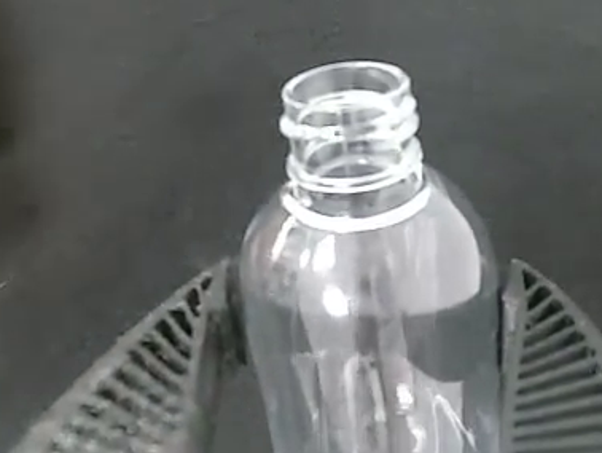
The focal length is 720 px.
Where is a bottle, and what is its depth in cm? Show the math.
Position in the image: (368, 271)
Edges: (246, 326), (498, 322)
Size in pixels = √((498 - 246)² + (326 - 322)²) = 252 px
Real size ≈ 4.2 cm
Distance from the camera = focal length · real size / size in pixels = 720 · 4.2 / 252 = 12.0 cm
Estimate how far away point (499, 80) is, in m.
0.260
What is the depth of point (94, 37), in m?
0.277
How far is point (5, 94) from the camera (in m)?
0.272
